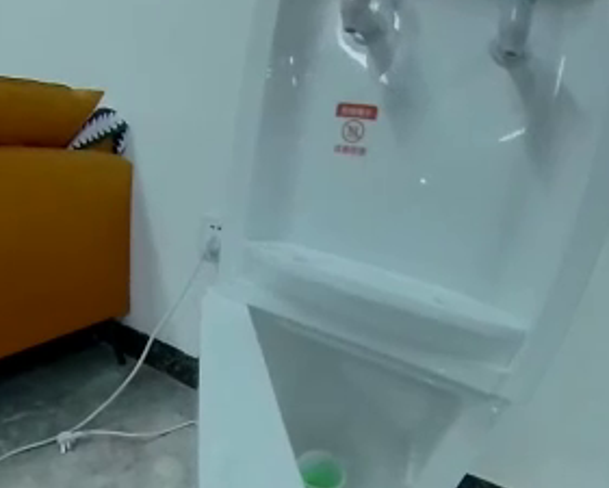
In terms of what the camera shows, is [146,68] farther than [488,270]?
Yes

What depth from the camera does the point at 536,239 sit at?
9.36 inches

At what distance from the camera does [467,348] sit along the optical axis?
229 millimetres

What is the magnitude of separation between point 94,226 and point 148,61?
0.393 meters

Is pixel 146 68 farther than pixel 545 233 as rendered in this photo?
Yes

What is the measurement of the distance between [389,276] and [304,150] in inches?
5.31

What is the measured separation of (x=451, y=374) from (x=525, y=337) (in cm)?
6.3

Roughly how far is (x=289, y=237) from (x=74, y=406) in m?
0.663

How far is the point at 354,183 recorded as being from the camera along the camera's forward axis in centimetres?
29.4

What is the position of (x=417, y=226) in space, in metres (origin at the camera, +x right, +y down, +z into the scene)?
(0.093, -0.017, 0.276)

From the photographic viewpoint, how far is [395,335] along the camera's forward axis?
0.815 ft

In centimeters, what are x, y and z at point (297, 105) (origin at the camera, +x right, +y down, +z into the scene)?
(-0.4, -12.5, 30.2)

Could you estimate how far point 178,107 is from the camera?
26.81 inches

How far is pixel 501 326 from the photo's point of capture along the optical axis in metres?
0.216

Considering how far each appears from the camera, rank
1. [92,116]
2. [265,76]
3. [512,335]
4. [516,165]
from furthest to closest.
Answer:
[92,116] → [265,76] → [516,165] → [512,335]

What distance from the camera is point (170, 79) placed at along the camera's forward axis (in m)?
0.683

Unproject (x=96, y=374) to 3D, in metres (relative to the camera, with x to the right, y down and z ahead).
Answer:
(-0.546, 0.311, 0.703)

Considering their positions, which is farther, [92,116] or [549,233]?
[92,116]

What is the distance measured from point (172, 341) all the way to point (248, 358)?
0.673 metres

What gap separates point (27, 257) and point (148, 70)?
0.482 metres

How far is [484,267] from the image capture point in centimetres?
25.6

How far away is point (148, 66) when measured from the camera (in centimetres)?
70.1

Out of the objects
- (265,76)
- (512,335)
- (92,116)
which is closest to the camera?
(512,335)
